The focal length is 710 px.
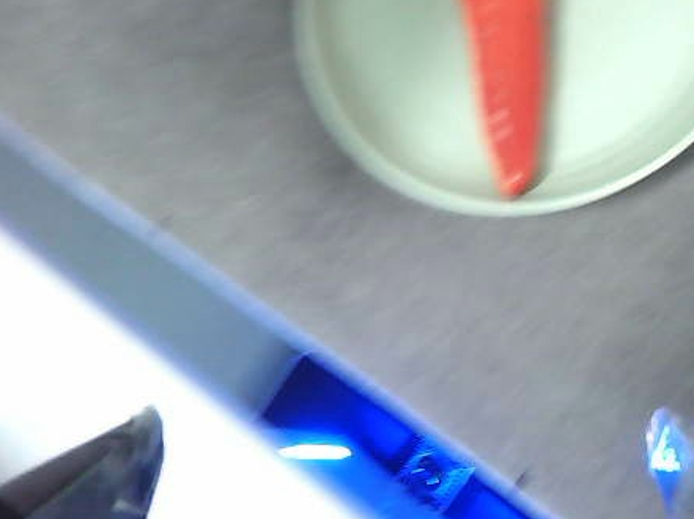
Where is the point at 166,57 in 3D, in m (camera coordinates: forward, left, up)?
(0.392, 0.094, 0.106)

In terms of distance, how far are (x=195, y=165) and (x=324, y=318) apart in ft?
0.352

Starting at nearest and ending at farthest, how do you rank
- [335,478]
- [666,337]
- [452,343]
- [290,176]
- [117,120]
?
[666,337] < [452,343] < [335,478] < [290,176] < [117,120]

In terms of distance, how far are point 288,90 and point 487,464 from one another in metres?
0.204

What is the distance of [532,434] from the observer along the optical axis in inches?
11.50

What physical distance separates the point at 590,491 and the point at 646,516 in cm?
2.3

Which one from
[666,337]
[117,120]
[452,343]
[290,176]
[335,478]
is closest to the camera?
[666,337]

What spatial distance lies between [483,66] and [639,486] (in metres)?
0.185

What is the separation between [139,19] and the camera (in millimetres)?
402

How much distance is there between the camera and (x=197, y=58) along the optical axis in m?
0.384

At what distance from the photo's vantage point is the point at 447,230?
0.322 metres

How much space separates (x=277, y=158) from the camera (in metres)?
0.358

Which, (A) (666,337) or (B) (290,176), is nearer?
(A) (666,337)

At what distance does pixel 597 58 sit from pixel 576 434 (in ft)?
0.535

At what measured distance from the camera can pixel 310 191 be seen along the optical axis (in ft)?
1.145

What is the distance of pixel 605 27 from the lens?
1.011 ft

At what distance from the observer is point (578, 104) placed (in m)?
0.307

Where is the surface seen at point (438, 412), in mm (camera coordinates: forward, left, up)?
(308, -40, -68)

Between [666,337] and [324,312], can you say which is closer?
[666,337]

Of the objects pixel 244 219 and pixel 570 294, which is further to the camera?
pixel 244 219

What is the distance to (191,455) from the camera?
0.352 meters

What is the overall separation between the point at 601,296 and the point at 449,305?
0.218 ft

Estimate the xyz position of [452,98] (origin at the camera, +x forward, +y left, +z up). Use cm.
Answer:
(32.8, -4.9, 7.4)
